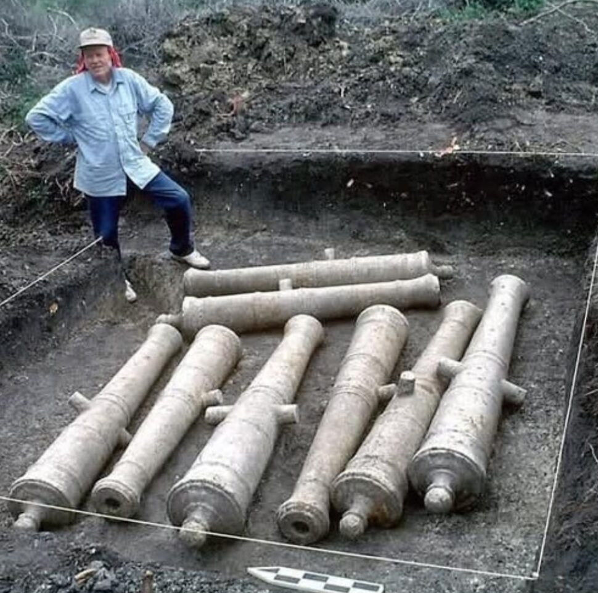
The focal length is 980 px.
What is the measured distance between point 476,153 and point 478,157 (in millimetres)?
65

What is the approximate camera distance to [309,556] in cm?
619

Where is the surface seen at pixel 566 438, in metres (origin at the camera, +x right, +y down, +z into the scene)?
(1.79, 0.95, 6.57)

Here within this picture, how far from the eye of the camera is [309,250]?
10743 millimetres

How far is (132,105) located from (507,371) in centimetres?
418

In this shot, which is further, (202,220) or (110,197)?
(202,220)

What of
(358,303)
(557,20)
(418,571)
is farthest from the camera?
(557,20)

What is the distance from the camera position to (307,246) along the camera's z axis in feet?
35.6

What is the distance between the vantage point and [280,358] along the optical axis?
7.96 m

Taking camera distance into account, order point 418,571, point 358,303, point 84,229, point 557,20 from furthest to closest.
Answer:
point 557,20, point 84,229, point 358,303, point 418,571

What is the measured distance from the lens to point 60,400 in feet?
27.8

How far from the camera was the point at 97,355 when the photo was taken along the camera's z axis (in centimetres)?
915

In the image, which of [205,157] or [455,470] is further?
[205,157]

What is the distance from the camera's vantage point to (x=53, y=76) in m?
13.9

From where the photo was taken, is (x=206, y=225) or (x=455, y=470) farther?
(x=206, y=225)

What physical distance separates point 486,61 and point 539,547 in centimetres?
750

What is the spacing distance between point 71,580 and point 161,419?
2.04m

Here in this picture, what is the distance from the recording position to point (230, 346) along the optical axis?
27.8 feet

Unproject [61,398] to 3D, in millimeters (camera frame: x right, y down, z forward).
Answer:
(-2045, 878, 8504)

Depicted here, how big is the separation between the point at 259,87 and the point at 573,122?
398 centimetres

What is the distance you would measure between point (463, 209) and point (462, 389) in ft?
12.9

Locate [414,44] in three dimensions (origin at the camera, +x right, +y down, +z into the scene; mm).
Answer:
(1510, -3293, 12853)

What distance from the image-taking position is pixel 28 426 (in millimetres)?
8121
